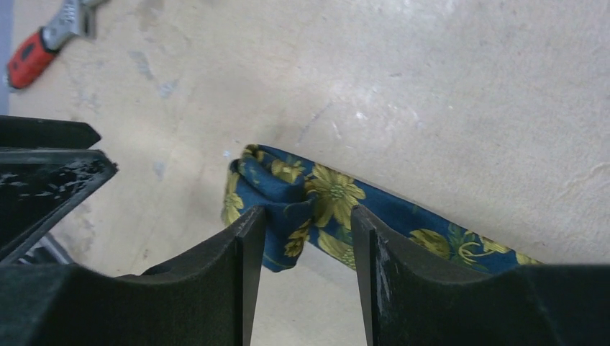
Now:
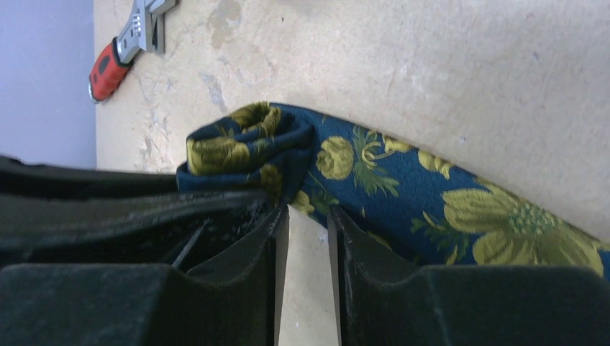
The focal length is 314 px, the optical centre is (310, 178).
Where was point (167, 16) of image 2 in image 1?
[98, 8]
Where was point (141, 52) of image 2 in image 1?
[71, 38]
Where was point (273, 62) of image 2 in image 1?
[188, 37]
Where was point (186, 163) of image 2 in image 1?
moved
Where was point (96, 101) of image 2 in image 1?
[13, 90]
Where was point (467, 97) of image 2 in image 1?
[299, 44]
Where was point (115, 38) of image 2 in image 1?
[42, 28]
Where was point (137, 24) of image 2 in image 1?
[69, 13]
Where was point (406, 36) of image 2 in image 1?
[267, 13]
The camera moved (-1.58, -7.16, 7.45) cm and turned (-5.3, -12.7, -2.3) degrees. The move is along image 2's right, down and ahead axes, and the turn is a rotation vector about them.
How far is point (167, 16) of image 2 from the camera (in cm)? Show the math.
Match in image 1: (98, 8)
Lens distortion: small
With the camera's turn undone = (98, 8) rotated by (5.3, 12.7, 2.3) degrees = (186, -16)
Disparity in y = -16 - 16 = -32 px
Pixels from centre = -16 - 178 = -194 px
Depth = (focal length · move down - pixels from centre · move ahead) / disparity = (314 · (-7.16) - (-194) · 7.45) / (-32) = (-2248.24 - (-1445.3)) / (-32) = -802.94 / (-32) = 25.1 cm
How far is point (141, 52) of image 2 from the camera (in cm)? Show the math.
Match in image 1: (71, 38)
Lens distortion: small
With the camera's turn undone = (71, 38) rotated by (5.3, 12.7, 2.3) degrees = (164, 15)
Disparity in y = 15 - 52 = -37 px
Pixels from centre = 15 - 178 = -163 px
Depth = (focal length · move down - pixels from centre · move ahead) / disparity = (314 · (-7.16) - (-163) · 7.45) / (-37) = (-2248.24 - (-1214.35)) / (-37) = -1033.89 / (-37) = 27.9 cm
